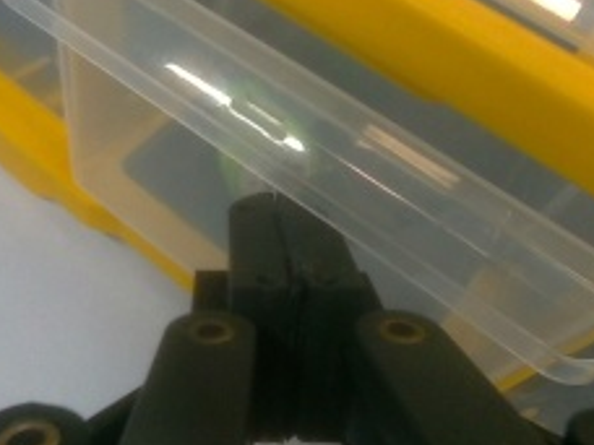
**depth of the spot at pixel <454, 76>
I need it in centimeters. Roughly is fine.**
8

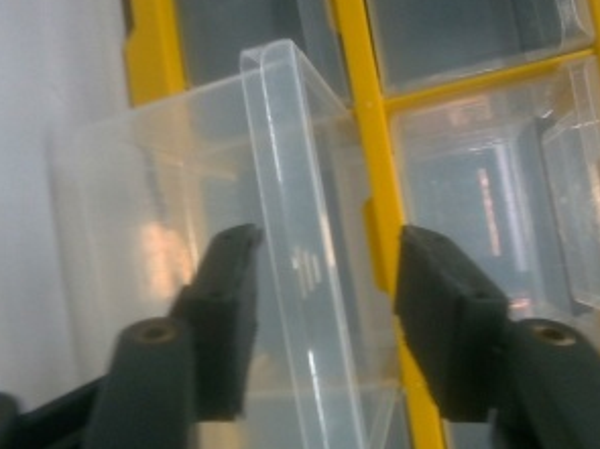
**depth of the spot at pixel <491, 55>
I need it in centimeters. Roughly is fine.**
19

